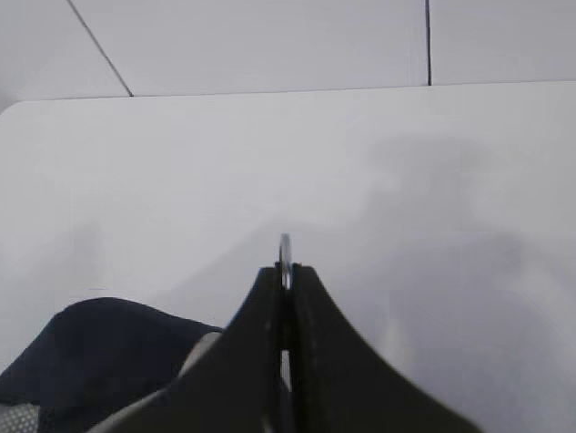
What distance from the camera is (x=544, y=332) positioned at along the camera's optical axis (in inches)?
11.73

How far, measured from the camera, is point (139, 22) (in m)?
0.54

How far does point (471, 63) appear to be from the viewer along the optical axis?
0.45 m

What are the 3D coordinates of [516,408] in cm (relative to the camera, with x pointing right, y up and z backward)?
(13.8, -11.6, -27.6)

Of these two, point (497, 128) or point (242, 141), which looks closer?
point (497, 128)

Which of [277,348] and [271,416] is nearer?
[271,416]

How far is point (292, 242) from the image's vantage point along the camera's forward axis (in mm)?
403

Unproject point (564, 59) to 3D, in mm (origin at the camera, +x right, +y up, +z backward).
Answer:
(260, 147, -417)

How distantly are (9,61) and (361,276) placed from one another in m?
0.64

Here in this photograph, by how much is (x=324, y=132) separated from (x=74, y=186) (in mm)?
318

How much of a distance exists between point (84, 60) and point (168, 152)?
0.21 meters

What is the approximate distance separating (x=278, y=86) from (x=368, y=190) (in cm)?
21.3

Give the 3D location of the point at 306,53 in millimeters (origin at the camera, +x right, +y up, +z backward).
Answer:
(21, 184, -499)

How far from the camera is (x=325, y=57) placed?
49.7cm

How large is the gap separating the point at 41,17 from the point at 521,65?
0.58 meters

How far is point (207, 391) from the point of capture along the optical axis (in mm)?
67

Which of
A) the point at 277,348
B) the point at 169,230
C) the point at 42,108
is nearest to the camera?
the point at 277,348

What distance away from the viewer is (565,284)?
0.31 metres

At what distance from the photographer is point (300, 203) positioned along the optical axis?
0.43m

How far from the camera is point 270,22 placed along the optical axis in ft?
1.57

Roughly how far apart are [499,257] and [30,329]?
1.373 ft

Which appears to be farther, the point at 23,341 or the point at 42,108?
the point at 42,108

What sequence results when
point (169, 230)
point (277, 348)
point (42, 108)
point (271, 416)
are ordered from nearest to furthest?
1. point (271, 416)
2. point (277, 348)
3. point (169, 230)
4. point (42, 108)
